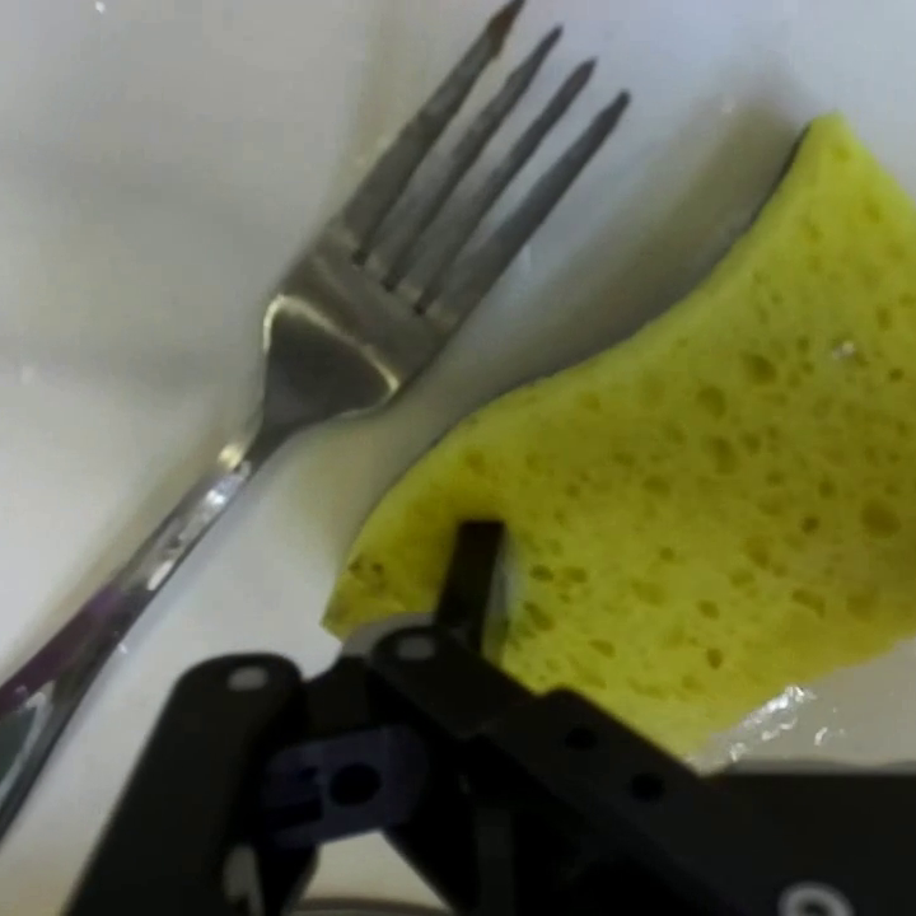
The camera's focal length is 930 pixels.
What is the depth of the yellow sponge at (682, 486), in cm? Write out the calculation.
Physical size ≈ 6.9 cm
Edges: (579, 365), (836, 666)
Apparent size = √((836 − 579)² + (666 − 365)²) = 396 px
Depth = focal length × physical size ÷ apparent size = 930 × 6.9 ÷ 396 = 16.2 cm
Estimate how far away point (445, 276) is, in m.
0.154
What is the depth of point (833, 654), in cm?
16.2
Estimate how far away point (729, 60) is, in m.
0.148
